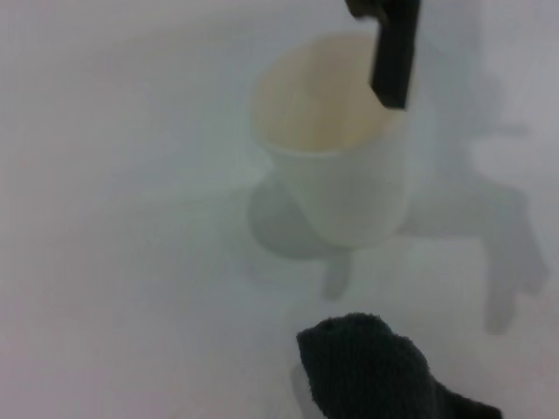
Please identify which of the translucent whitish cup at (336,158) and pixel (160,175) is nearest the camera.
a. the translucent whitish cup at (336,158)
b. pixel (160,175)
a
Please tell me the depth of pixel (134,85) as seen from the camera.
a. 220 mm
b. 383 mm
b
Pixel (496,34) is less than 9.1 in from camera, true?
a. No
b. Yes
a
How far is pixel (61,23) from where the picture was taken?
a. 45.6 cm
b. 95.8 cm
a
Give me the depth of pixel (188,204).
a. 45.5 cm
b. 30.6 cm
b
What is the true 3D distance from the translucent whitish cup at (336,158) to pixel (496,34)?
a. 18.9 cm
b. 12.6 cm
a
